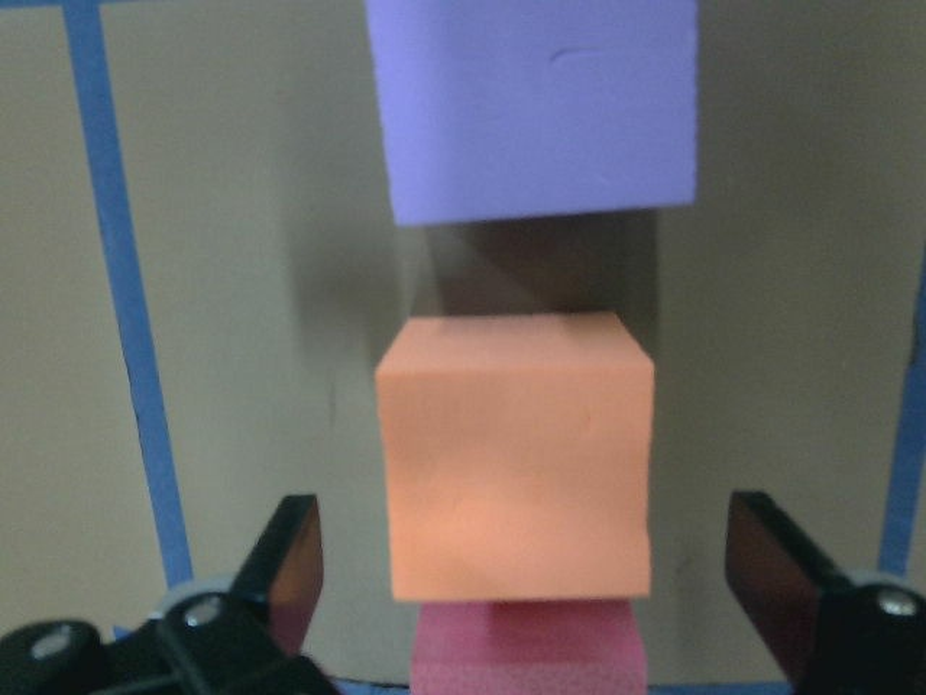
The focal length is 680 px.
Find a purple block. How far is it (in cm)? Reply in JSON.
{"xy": [525, 107], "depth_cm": 12.4}
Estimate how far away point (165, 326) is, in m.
0.205
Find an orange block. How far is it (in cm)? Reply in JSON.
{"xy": [515, 419], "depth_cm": 14.7}
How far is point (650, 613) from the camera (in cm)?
22.7
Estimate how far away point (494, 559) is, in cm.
15.8
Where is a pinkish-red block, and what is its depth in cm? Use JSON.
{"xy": [531, 647], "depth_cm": 17.8}
